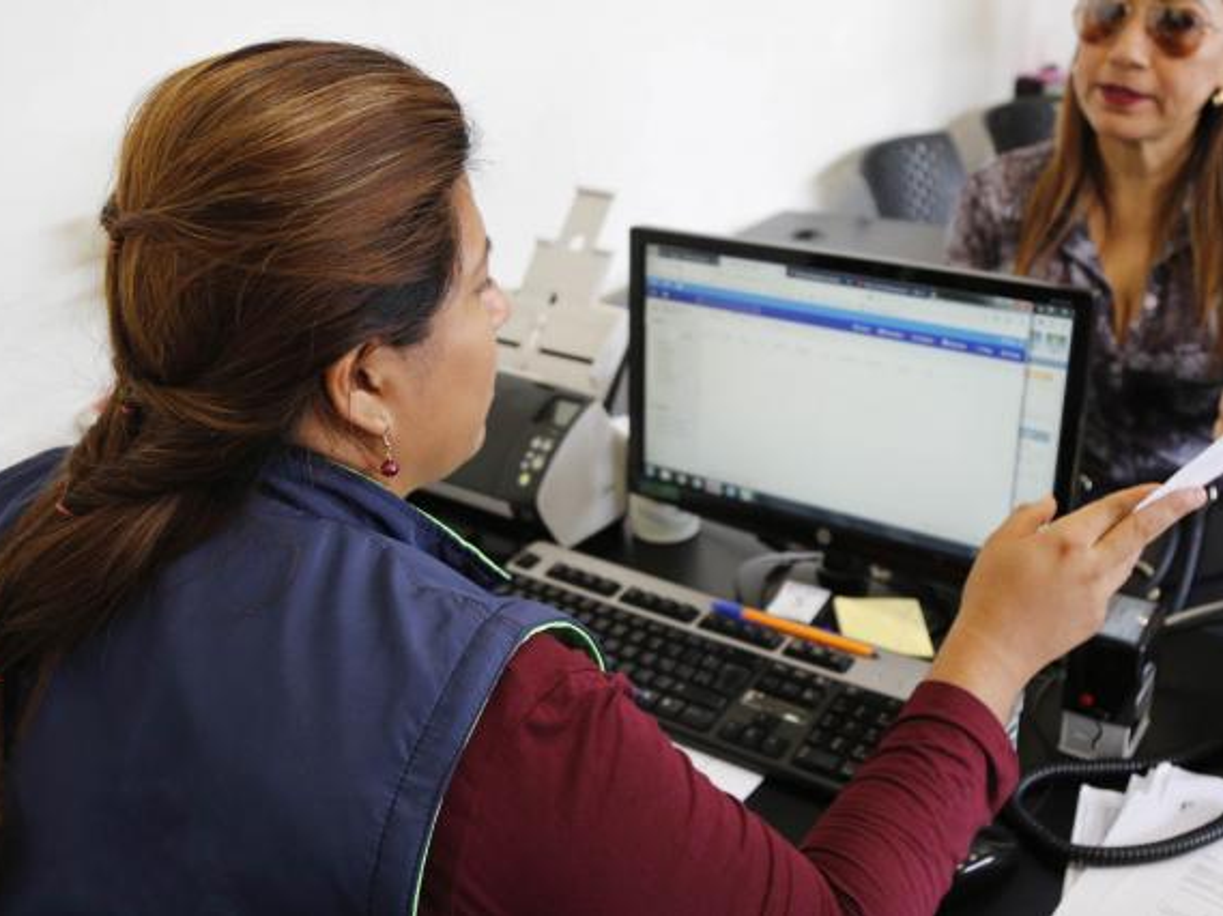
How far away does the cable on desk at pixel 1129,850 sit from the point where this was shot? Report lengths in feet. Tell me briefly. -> Estimated at 4.4 feet.
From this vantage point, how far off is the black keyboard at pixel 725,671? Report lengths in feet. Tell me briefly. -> The camera is 5.1 feet from the black keyboard at pixel 725,671.
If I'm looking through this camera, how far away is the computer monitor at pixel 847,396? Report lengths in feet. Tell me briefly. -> Estimated at 5.3 feet.
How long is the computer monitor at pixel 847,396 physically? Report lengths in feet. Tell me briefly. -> Roughly 1.3 feet at its longest.
